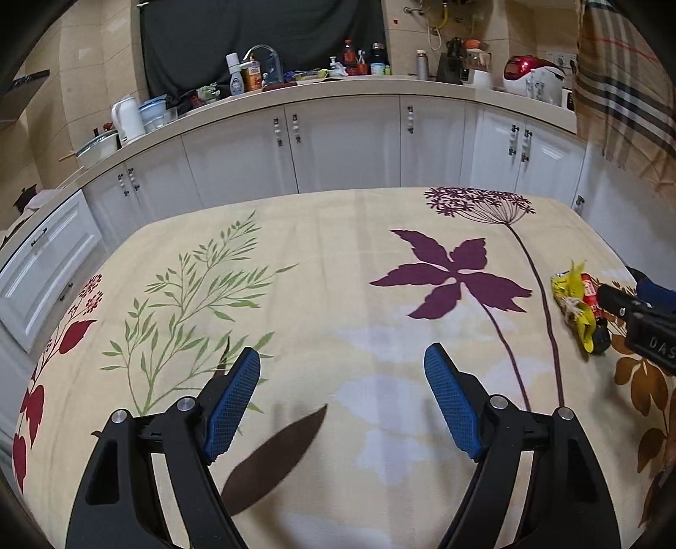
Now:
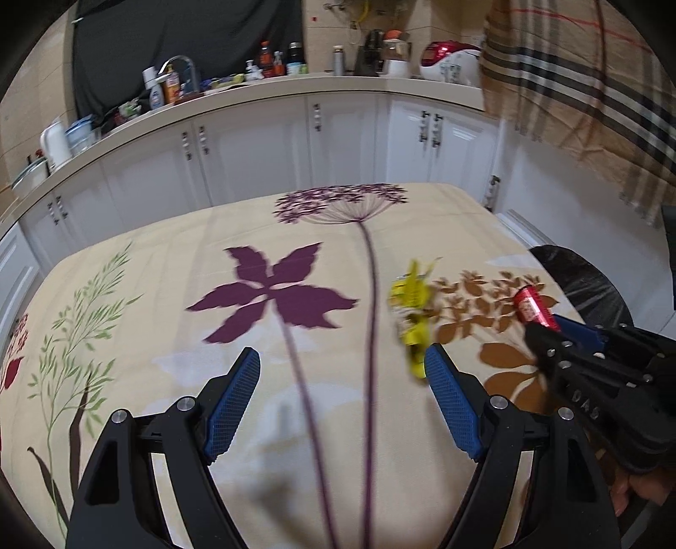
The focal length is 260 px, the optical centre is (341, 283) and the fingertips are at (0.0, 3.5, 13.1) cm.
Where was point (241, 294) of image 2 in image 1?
[430, 275]
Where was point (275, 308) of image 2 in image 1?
[468, 291]
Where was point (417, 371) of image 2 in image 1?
[587, 348]
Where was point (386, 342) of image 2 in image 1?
[557, 327]
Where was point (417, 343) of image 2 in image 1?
[588, 324]
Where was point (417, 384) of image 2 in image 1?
[583, 360]
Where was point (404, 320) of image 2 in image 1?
[574, 308]
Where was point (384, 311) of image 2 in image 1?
[550, 301]
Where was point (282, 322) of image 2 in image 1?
[479, 303]
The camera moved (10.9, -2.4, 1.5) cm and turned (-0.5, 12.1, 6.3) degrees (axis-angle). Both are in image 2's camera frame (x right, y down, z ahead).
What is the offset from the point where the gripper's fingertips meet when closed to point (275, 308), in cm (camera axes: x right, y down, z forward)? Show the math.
In image 1: (468, 291)
Lens distortion: too large to triangulate
Depth by eye ~ 19.0 cm
Right of the camera ~ -5.0 cm
Down from the camera ~ 1.9 cm
From the fingertips = (right, down, depth) - fingertips = (-5.0, 1.9, 19.0) - (0.0, 3.5, 13.1) = (-5.0, -1.6, 5.9) cm
If I closed now, would that point be between the fingertips? no
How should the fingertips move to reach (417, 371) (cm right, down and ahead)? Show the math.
In image 1: (587, 348)
Lens distortion: too large to triangulate
Depth by eye ~ 13.7 cm
Right of the camera ~ 4.3 cm
Down from the camera ~ 5.0 cm
From the fingertips = (right, down, depth) - fingertips = (4.3, 5.0, 13.7) - (0.0, 3.5, 13.1) = (4.3, 1.5, 0.6) cm
If I closed now, would that point be between the fingertips? maybe
